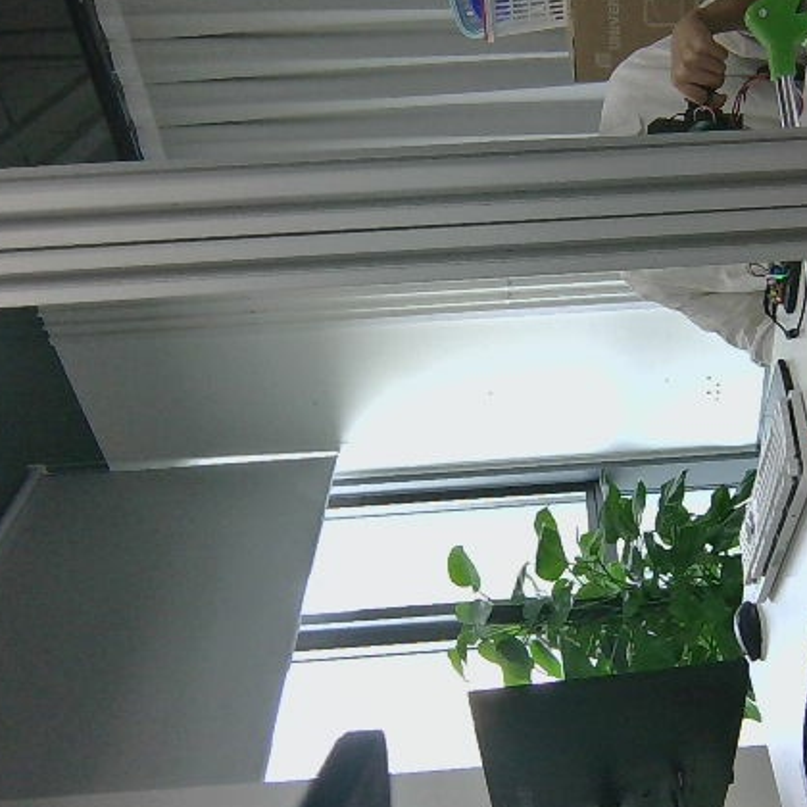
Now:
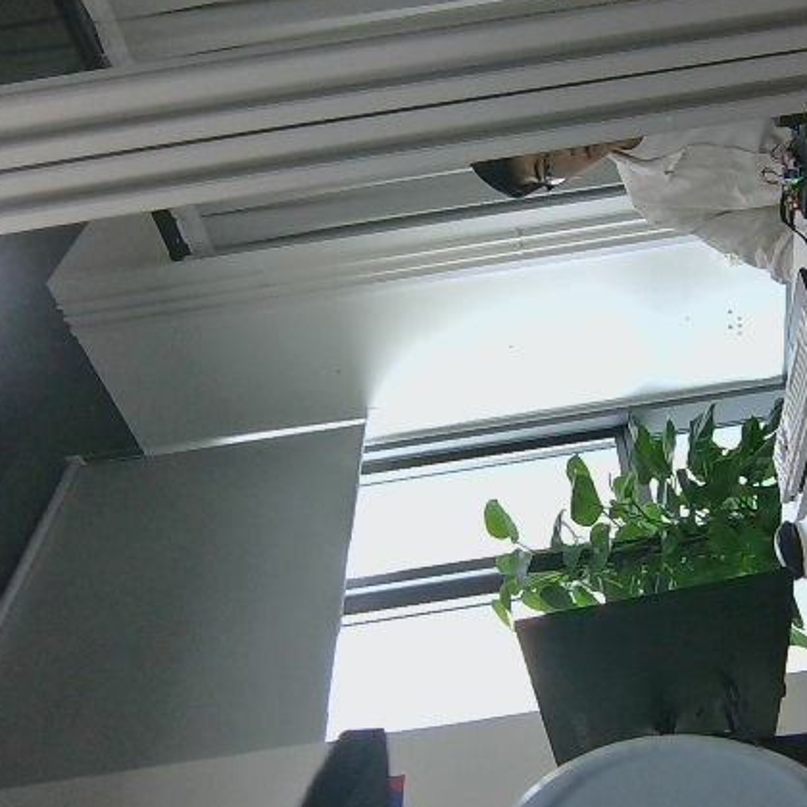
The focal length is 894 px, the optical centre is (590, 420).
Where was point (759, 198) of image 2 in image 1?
[745, 284]
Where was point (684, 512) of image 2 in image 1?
[648, 574]
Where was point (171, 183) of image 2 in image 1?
[176, 274]
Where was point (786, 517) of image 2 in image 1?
[748, 598]
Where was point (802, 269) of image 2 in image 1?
[780, 360]
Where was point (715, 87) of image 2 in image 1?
[705, 232]
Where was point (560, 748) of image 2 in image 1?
out of view
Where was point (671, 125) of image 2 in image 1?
[661, 262]
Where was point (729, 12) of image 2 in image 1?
[723, 167]
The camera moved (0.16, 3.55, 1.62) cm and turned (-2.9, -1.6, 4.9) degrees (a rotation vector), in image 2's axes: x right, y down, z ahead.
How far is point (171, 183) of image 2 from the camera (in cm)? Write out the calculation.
Match in image 1: (176, 274)
Lens distortion: small
Without the rotation = (176, 274) rotated by (2.9, 1.6, -4.9) degrees = (190, 264)
Shift in y = 264 − 183 = 81 px
Pixels from centre = 264 − 420 = -156 px
Depth = (focal length × move down − pixels from centre × move ahead) / shift = (894 × 3.55 − (-156) × 1.62) / 81 = (3173.7 − (-252.72)) / 81 = 3426.42 / 81 = 42.3 cm
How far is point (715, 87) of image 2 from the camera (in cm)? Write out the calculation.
Match in image 1: (705, 232)
Lens distortion: small
Without the rotation = (705, 232) rotated by (2.9, 1.6, -4.9) degrees = (713, 173)
Shift in y = 173 − 87 = 86 px
Pixels from centre = 173 − 420 = -247 px
Depth = (focal length × move down − pixels from centre × move ahead) / shift = (894 × 3.55 − (-247) × 1.62) / 86 = (3173.7 − (-400.14)) / 86 = 3573.84 / 86 = 41.6 cm
